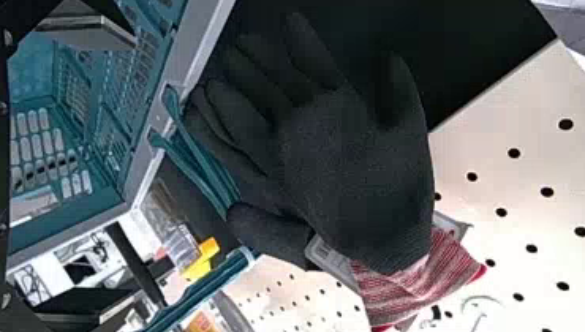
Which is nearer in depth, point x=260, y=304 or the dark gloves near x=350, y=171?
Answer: The dark gloves near x=350, y=171.
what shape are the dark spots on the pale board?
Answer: they're round.
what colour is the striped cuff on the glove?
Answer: red and white
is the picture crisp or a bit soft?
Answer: a bit soft and grainy
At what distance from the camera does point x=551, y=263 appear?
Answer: Approximately 212 millimeters.
